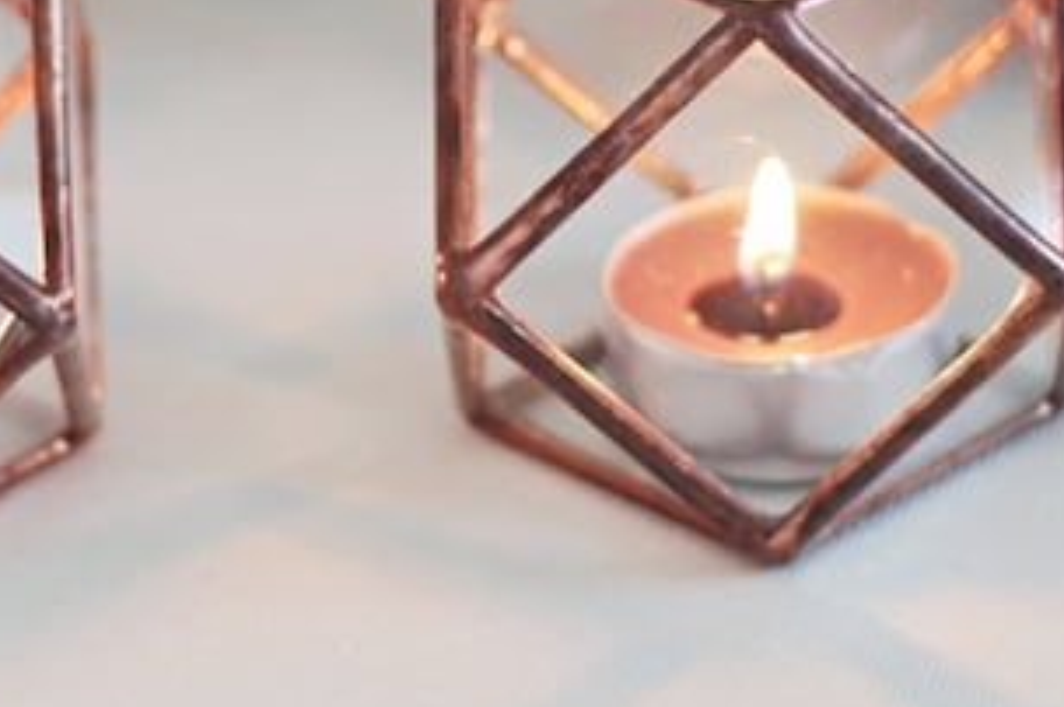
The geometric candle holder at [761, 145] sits 59.0 centimeters from the camera.
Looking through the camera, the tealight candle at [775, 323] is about 59.2 centimeters away.
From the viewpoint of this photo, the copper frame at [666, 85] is 56.0 centimeters away.
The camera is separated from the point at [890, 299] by 59.5 centimeters.
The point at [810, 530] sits 57.5 centimeters from the camera.
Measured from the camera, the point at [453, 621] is 57.3 centimeters away.
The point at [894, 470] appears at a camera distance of 58.8 centimeters.
